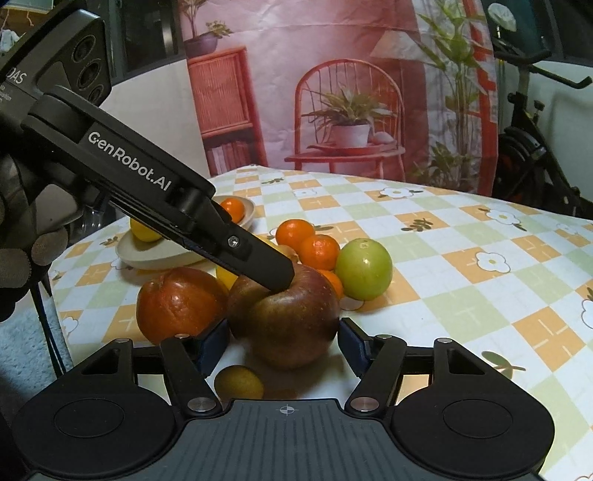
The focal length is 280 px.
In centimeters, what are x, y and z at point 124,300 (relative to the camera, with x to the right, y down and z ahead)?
(-16.9, 4.5, 25.7)

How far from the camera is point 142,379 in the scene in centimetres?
15.5

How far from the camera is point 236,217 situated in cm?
35.3

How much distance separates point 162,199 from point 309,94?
0.935 meters

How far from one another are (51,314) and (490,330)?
468 millimetres

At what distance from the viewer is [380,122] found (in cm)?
88.3

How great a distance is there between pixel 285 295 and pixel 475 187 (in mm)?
1280

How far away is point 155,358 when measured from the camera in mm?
83

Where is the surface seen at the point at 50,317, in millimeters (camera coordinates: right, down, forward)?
(-305, 77, 260)

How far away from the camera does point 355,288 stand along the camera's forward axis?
0.646 feet

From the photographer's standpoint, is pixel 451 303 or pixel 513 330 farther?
pixel 451 303

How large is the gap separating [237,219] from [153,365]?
28.4 centimetres

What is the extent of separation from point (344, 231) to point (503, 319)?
0.204 meters

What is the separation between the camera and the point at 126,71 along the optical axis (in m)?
1.033

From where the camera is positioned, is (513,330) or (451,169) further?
(451,169)

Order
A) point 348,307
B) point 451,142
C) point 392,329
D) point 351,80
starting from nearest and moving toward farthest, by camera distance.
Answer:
point 392,329
point 348,307
point 351,80
point 451,142

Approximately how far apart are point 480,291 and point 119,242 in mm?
423

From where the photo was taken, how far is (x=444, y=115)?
85.6cm

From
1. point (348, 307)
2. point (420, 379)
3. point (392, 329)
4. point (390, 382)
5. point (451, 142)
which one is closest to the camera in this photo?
point (390, 382)

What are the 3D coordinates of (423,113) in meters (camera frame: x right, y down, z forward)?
(0.537, -0.560, 0.858)

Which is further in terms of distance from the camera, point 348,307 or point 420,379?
point 348,307

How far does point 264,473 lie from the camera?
0.038 meters

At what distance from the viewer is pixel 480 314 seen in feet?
0.558
